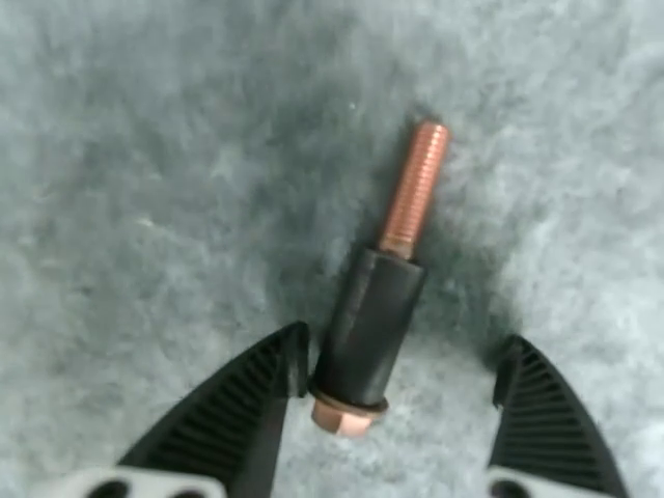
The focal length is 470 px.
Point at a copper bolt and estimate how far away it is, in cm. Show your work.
Pixel: (407, 215)
Edges: (394, 254), (436, 123)
Size in pixels = √((436 - 394)² + (254 - 123)²) = 138 px
Real size ≈ 3.1 cm
Depth = focal length · real size / size in pixels = 470 · 3.1 / 138 = 10.6 cm
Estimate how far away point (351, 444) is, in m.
0.118
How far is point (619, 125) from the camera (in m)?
0.103
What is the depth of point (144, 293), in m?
0.117
